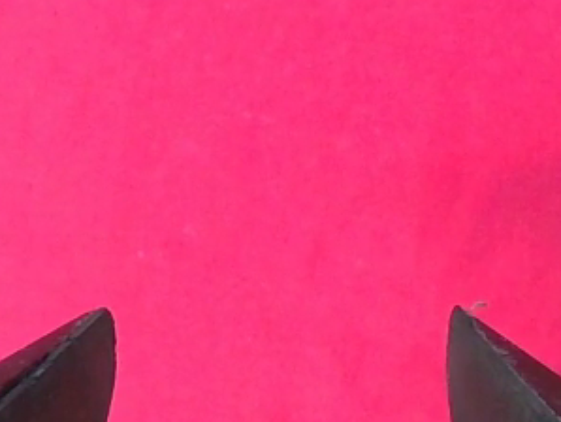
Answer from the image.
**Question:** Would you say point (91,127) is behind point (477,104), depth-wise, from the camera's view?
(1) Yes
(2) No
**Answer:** (1) Yes

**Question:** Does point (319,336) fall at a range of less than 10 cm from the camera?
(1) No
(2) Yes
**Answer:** (1) No

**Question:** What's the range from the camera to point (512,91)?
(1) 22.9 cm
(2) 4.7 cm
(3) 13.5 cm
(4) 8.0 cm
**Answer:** (1) 22.9 cm

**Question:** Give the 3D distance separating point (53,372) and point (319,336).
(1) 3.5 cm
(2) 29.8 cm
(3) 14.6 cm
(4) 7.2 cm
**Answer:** (3) 14.6 cm

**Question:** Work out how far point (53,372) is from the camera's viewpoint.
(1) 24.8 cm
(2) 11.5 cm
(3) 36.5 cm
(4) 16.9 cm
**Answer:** (2) 11.5 cm

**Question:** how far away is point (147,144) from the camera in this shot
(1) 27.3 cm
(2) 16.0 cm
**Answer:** (1) 27.3 cm

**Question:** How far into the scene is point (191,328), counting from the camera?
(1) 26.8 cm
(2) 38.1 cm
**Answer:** (1) 26.8 cm

